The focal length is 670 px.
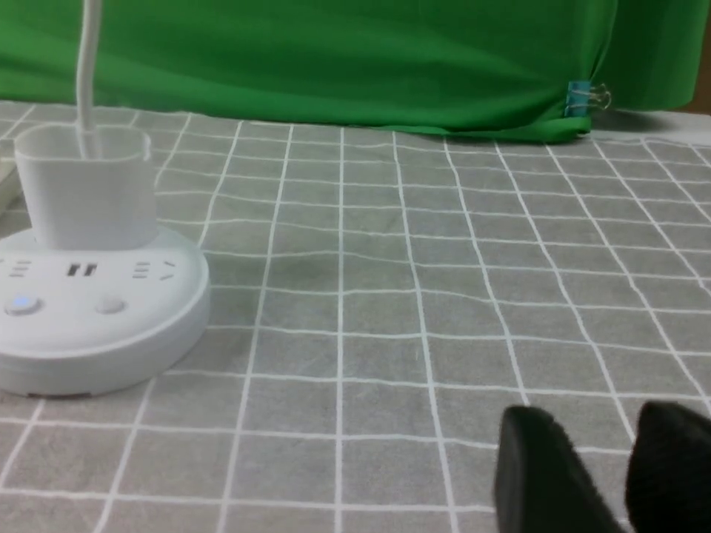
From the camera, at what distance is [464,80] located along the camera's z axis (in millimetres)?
659

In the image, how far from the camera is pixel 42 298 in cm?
34.1

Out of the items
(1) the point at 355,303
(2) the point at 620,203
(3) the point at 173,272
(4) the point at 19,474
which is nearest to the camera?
(4) the point at 19,474

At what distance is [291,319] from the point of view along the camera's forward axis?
394 mm

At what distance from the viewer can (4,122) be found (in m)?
0.62

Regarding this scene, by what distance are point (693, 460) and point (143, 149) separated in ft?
1.08

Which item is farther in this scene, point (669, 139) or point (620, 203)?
point (669, 139)

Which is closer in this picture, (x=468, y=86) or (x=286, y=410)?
(x=286, y=410)

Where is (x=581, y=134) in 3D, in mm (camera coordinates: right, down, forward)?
(225, -132, 681)

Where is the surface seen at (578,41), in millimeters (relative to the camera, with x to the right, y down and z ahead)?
(209, -212, 643)

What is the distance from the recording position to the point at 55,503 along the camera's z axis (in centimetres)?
27.6

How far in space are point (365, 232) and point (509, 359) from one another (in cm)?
15.3

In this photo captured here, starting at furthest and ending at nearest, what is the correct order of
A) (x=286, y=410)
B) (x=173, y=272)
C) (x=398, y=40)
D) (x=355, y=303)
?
(x=398, y=40)
(x=355, y=303)
(x=173, y=272)
(x=286, y=410)

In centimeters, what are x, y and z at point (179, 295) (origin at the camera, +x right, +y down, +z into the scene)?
(-9.4, 1.5, 35.7)

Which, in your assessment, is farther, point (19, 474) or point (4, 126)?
point (4, 126)

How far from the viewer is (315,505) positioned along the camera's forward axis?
0.29 m

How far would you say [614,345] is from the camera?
1.323 ft

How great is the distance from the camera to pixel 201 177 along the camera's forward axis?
54.1 centimetres

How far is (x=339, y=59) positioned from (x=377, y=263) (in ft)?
0.94

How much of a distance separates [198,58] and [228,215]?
24.9cm

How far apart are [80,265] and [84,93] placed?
0.10m

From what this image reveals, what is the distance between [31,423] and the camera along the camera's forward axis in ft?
1.02

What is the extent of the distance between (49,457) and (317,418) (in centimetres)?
12.3
